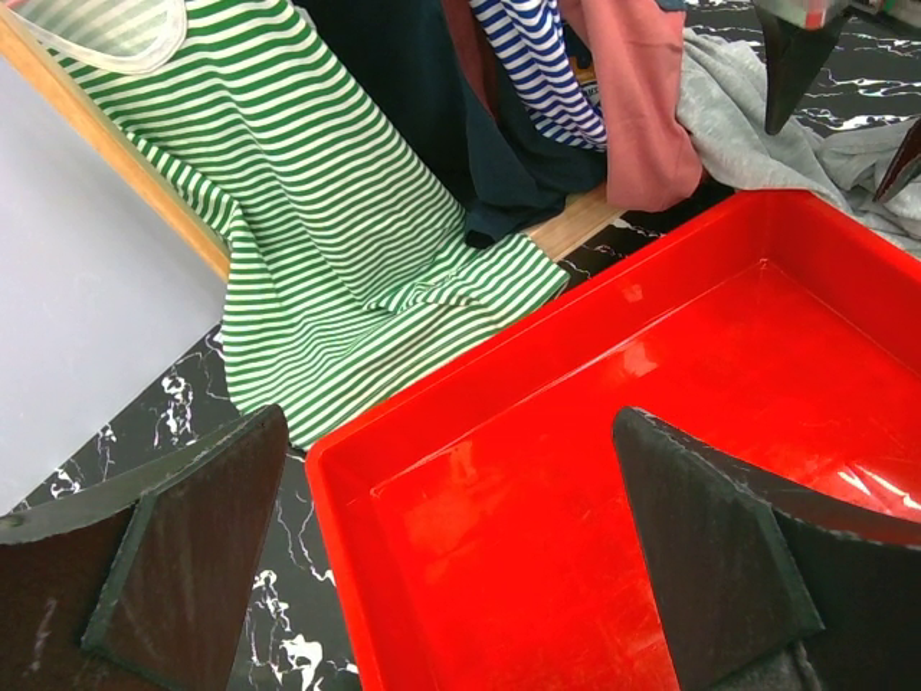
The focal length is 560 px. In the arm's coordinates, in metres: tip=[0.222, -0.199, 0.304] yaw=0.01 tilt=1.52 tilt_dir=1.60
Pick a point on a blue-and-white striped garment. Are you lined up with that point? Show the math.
Blue-and-white striped garment: at (523, 29)
Spot straight below the gripper: (606, 631)
Offset right in the picture ≈ 0.027 m, ignoring height (the point only appears left of the landing spot because of the viewpoint)
Offset up in the picture ≈ 0.291 m
Picture right, in the arm's axes = (cos(yaw), sin(yaw)) = (cos(0.01), sin(0.01)) = (1.000, 0.010)
Picture up, in the arm's axes = (-sin(yaw), cos(yaw)) = (-0.010, 1.000)
Move = offset right · picture right + offset up · picture up = 0.027 · (1.000, 0.010) + 0.291 · (-0.010, 1.000) = (0.024, 0.291) m
Goal = tip + move = (0.222, -0.199) + (0.024, 0.291) = (0.246, 0.092) m
Distance to move = √(0.024² + 0.291²) = 0.292 m
Lined up (within 0.02 m)? 0.292 ≥ 0.02, so no
